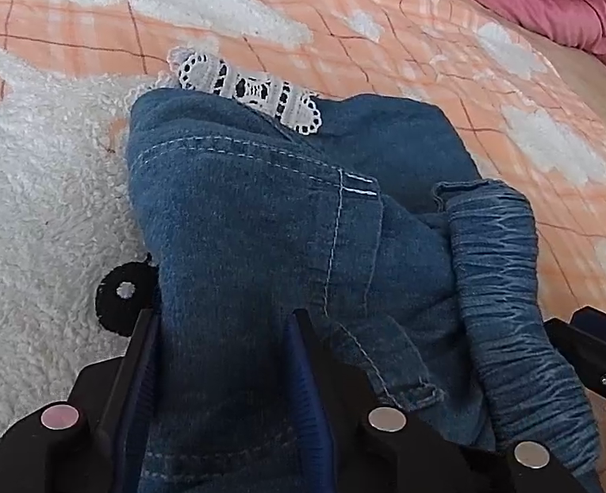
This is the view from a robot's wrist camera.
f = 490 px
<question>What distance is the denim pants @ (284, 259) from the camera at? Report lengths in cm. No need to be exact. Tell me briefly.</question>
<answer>Roughly 13 cm from the viewpoint.</answer>
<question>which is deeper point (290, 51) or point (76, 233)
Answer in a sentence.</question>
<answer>The more distant is point (290, 51).</answer>
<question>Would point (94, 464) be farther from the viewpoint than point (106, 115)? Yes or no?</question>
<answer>no</answer>
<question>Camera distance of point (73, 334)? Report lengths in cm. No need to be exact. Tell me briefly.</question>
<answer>Maybe 14 cm.</answer>
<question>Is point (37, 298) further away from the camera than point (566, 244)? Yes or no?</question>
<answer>no</answer>
